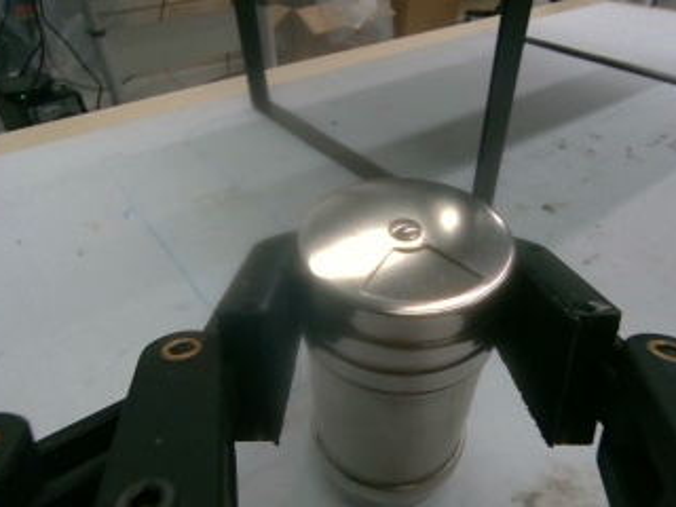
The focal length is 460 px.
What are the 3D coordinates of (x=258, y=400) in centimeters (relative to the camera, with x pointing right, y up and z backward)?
(-1.3, -2.4, -7.4)

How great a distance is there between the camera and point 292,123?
1.046ft

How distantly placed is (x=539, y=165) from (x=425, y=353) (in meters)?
0.24

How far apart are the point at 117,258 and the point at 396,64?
0.31m

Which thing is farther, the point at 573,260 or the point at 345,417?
the point at 573,260

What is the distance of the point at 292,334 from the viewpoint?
0.09 metres

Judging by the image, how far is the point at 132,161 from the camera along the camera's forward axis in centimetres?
28.3

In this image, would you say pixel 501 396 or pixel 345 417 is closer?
pixel 345 417

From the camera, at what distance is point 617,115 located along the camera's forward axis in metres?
0.33

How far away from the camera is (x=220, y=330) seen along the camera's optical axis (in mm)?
71

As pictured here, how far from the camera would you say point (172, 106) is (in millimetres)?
350

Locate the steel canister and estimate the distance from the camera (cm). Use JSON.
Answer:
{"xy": [396, 339], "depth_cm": 6.6}

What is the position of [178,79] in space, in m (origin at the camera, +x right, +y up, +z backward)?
(-0.581, 0.636, -1.688)

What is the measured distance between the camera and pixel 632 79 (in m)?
0.38

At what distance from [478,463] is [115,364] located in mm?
130

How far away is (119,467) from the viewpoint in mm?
50

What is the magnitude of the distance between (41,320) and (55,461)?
145mm

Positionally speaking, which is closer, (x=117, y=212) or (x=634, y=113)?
(x=117, y=212)
